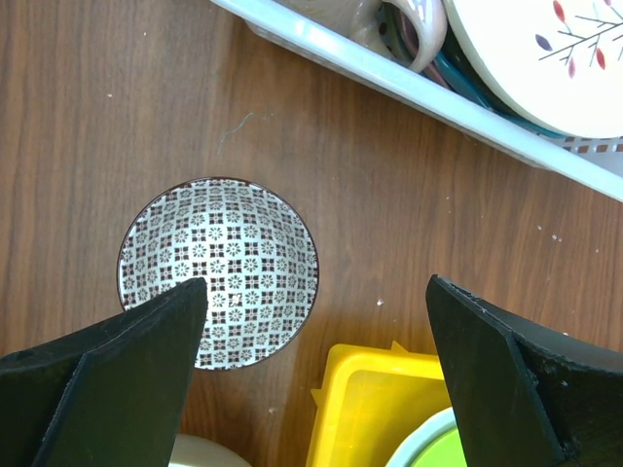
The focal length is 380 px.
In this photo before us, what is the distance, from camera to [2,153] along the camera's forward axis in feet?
0.811

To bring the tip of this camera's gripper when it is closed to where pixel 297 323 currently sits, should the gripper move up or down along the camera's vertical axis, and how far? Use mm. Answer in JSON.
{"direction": "down", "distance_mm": 35}

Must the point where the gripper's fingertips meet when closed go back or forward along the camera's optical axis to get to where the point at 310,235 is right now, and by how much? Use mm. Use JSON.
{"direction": "forward", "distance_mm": 85}

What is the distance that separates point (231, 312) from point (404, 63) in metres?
0.203

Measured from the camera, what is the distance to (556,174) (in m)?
0.345

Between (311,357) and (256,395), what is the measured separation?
5.2 cm

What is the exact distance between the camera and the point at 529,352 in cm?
7.7

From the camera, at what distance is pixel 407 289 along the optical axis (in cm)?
32.0

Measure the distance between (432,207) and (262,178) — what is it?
0.143m

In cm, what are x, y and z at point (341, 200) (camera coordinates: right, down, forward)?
(1.7, -3.0, 30.2)

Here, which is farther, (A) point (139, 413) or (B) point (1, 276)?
(B) point (1, 276)

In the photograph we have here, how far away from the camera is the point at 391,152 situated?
12.13 inches

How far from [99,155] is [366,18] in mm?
199

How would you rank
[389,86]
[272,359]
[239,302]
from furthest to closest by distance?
[272,359] → [239,302] → [389,86]

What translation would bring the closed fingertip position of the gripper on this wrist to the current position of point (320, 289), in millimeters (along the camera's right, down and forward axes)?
(3, 22, 154)

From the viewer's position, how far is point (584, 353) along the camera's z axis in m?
0.073

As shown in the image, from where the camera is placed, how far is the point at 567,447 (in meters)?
0.068

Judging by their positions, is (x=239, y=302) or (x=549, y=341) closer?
(x=549, y=341)

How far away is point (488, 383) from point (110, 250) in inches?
10.09

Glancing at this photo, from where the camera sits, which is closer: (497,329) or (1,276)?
(497,329)

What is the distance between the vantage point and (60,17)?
0.249m

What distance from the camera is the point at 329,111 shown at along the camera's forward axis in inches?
11.58

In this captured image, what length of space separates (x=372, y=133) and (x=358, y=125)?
13 mm

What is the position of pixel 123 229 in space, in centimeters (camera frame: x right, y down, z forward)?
(-13.8, -0.7, 26.7)

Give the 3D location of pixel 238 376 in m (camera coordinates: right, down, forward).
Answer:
(-0.062, 0.105, 0.294)

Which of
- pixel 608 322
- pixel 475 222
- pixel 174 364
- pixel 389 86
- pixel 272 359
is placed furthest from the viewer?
pixel 608 322

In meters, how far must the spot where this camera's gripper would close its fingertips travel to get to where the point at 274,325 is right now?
0.113
